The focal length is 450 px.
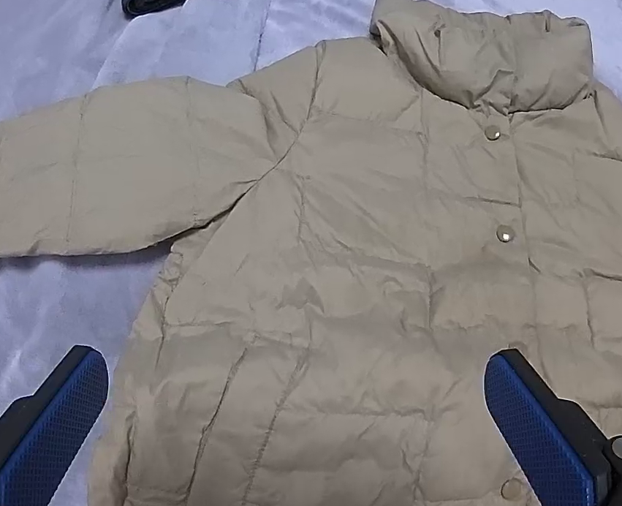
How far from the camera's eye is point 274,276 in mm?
321

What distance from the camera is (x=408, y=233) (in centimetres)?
35.1

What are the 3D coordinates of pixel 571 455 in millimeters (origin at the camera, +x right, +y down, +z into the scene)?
(49, 39, 69)

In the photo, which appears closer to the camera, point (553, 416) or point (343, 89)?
point (553, 416)

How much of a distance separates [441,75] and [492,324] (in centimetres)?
22.8

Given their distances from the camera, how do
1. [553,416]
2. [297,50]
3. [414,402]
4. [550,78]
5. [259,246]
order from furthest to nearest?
[297,50] → [550,78] → [259,246] → [414,402] → [553,416]

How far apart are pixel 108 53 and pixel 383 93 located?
29.5cm

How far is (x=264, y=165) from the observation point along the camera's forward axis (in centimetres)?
35.2

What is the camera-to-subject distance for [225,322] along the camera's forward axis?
0.309 meters

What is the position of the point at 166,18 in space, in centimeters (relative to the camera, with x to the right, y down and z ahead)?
(-16.3, -26.4, 44.4)

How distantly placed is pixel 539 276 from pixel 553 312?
3.3 centimetres

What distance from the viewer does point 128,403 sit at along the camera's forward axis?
0.261m

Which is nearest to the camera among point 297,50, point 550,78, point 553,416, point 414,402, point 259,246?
point 553,416

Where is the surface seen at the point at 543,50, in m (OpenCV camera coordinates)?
(0.237, -0.197, 0.378)

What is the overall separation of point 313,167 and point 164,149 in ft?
0.403

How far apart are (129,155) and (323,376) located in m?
0.231

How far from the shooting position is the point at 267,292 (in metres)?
0.316

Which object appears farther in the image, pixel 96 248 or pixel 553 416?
pixel 96 248

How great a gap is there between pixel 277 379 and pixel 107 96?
292 millimetres

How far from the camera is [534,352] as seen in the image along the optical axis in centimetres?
29.8

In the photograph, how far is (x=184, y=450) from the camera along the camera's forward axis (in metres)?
0.266

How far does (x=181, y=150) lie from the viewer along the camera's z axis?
13.76 inches

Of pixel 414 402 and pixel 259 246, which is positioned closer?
pixel 414 402
